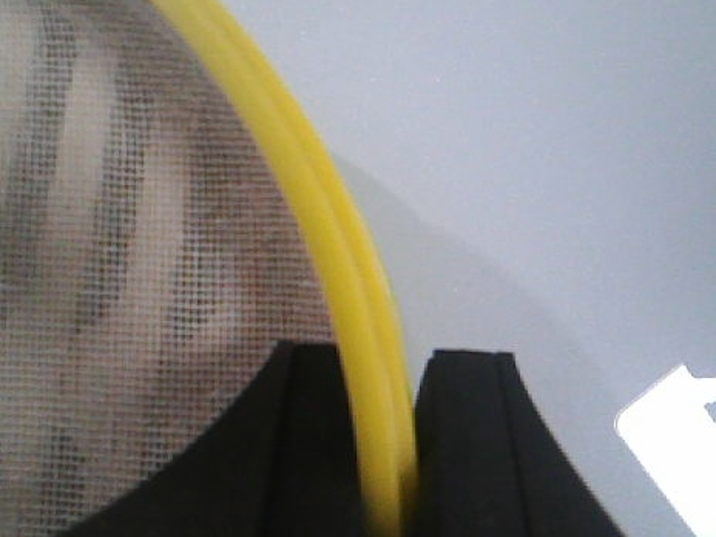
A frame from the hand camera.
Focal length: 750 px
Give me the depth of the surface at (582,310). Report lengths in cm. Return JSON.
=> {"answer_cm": 22.5}
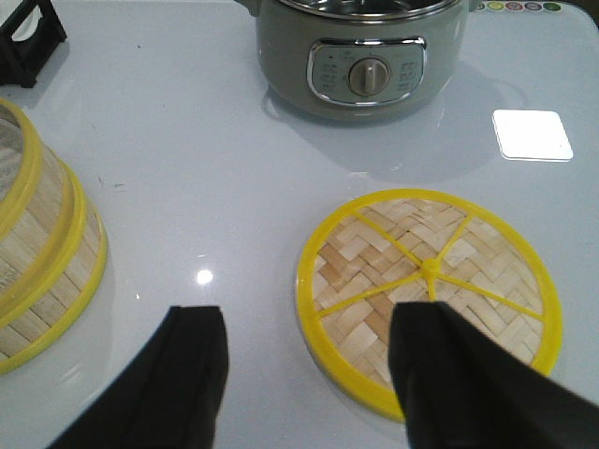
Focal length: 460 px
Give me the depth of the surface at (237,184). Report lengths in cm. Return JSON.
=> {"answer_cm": 50.1}
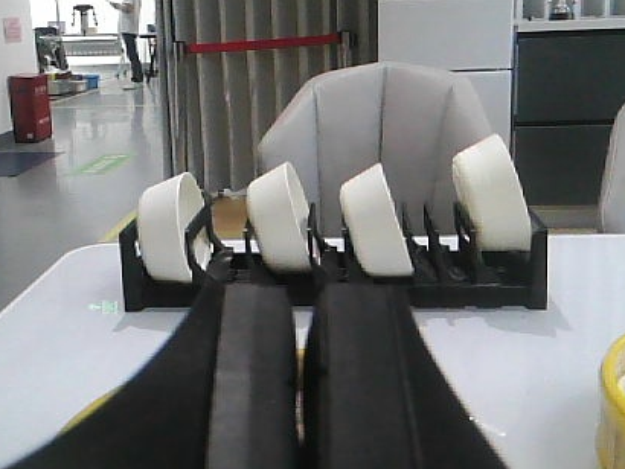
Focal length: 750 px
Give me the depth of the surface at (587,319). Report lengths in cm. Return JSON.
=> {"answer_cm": 69.5}
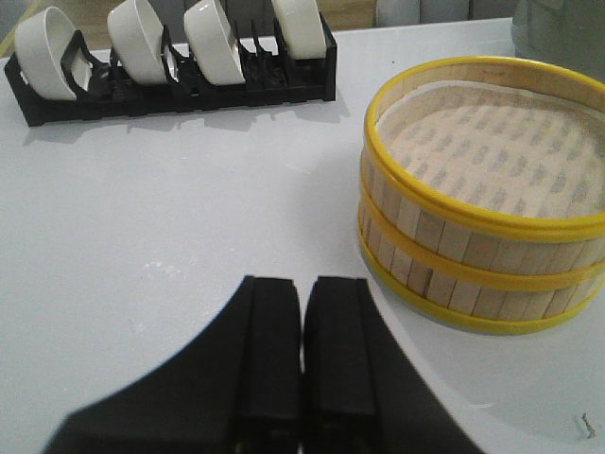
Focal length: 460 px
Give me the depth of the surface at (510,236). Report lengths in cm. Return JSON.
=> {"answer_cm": 29.4}
